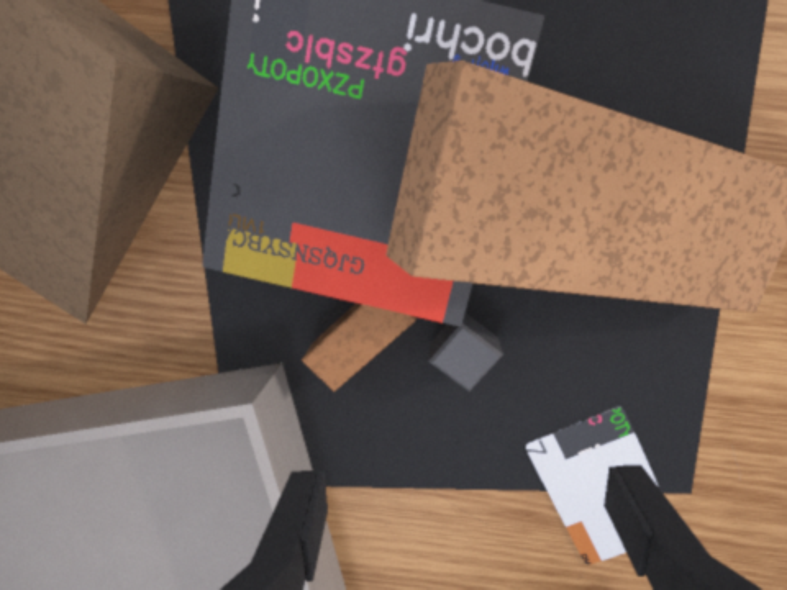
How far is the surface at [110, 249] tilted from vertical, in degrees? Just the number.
0
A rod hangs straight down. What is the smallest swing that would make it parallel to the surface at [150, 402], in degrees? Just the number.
0
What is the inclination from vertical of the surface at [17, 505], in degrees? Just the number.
90
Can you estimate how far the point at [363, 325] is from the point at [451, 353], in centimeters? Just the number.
4.2
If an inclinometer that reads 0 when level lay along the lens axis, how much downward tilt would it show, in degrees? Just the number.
73
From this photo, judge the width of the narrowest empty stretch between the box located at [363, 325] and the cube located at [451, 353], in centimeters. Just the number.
1.7
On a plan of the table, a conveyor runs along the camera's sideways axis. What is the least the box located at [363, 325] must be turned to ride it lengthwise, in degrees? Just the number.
44
